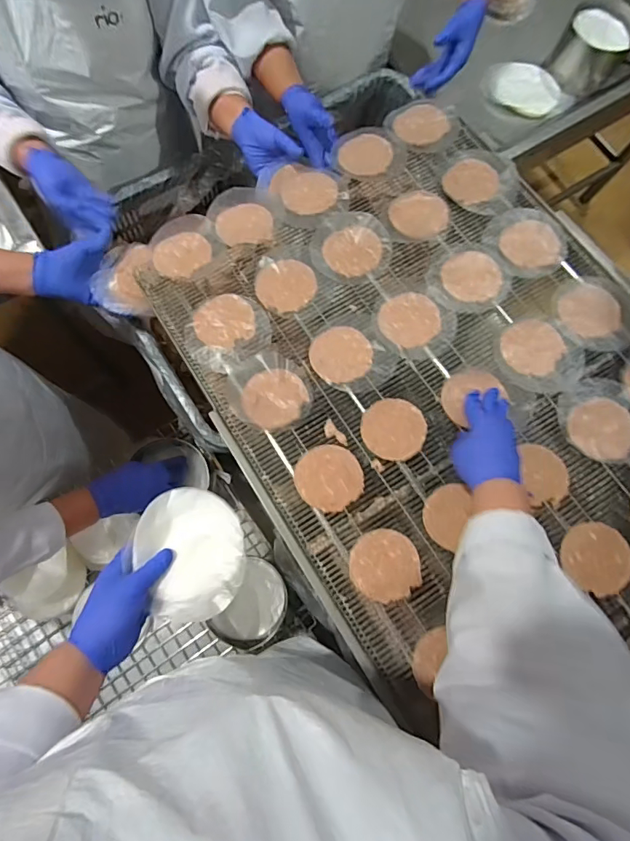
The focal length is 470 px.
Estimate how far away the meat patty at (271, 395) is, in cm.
65.1
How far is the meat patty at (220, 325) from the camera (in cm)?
68.5
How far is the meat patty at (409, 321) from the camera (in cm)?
68.5
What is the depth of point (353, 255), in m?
0.717
